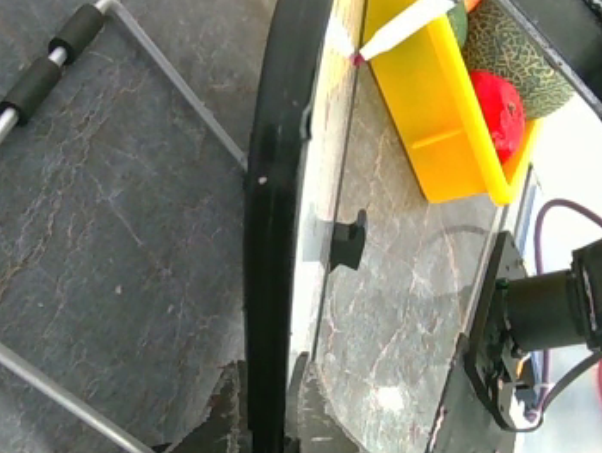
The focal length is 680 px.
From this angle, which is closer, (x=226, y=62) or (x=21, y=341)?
(x=21, y=341)

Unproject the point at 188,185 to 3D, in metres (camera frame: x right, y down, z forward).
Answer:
(-0.048, -0.017, 0.290)

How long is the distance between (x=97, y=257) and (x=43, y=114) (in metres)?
0.052

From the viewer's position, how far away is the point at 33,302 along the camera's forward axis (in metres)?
0.211

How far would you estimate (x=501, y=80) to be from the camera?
504 mm

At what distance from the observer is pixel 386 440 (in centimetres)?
37.6

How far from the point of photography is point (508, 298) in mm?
560

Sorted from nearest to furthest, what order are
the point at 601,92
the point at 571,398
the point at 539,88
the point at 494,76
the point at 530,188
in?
the point at 601,92 < the point at 494,76 < the point at 539,88 < the point at 571,398 < the point at 530,188

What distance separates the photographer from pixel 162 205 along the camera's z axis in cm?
27.3

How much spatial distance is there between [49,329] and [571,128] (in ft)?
2.366

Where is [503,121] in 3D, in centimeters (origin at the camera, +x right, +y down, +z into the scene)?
(14.2, -7.3, 48.9)

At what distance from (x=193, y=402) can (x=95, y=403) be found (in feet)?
0.156

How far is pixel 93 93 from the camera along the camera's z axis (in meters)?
0.258

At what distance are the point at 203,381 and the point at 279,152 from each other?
17.9 cm

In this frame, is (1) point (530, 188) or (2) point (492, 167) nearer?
(2) point (492, 167)

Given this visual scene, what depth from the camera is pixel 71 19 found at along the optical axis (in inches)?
10.00

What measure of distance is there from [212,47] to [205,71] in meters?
0.017

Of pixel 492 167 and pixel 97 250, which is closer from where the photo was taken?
pixel 97 250

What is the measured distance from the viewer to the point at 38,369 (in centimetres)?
20.5

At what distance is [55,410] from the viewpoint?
0.207m

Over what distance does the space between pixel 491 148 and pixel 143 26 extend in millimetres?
262

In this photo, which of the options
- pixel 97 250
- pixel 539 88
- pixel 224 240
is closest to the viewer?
pixel 97 250

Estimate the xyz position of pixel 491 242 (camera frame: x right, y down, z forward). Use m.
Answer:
(0.174, 0.015, 0.626)
